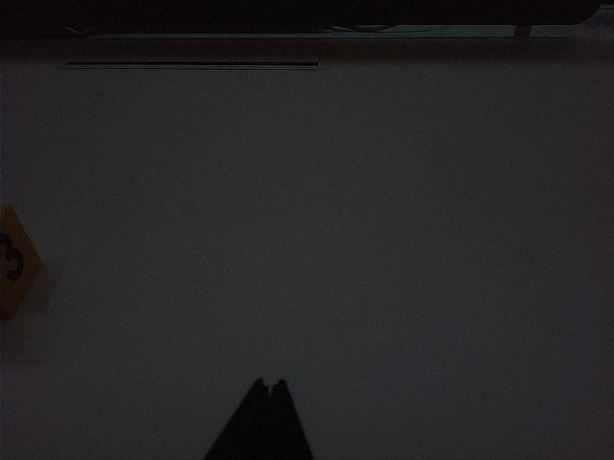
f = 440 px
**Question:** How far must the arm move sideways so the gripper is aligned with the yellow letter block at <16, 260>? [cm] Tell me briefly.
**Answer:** 17.3 cm left.

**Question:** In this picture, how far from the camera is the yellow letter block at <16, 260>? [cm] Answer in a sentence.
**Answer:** I'd estimate 26.5 cm.

